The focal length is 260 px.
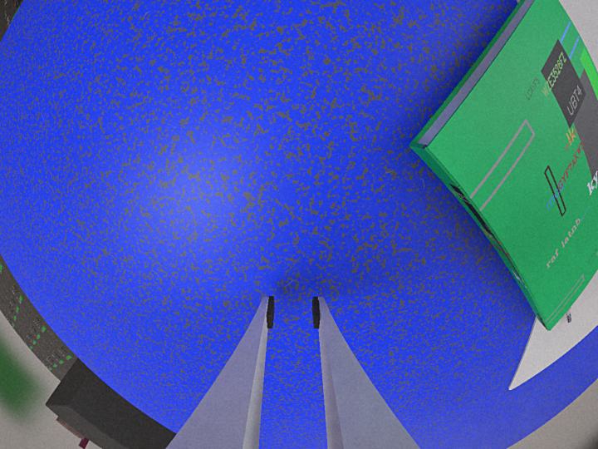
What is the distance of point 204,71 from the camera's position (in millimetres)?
87

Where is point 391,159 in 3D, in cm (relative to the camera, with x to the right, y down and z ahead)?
(3.8, -2.7, 9.8)

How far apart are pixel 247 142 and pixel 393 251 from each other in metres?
0.081

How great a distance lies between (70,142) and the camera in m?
0.096

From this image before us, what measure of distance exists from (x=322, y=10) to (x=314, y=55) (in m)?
0.021

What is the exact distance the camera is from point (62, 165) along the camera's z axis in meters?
0.100

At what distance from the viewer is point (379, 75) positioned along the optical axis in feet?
0.282

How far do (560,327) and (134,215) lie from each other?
1.155 ft

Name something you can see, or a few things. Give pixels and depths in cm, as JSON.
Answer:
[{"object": "book", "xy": [527, 153], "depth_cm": 7.6}]

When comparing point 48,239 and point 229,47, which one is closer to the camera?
point 229,47

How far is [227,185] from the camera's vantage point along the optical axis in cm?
10.4

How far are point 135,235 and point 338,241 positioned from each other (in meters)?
0.102

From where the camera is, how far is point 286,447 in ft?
0.681

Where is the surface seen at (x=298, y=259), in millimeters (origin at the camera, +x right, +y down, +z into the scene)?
(0, 16, 116)

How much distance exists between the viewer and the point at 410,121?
0.092 metres

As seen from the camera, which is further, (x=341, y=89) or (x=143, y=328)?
(x=143, y=328)

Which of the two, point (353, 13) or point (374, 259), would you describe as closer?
point (353, 13)

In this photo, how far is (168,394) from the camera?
0.569ft
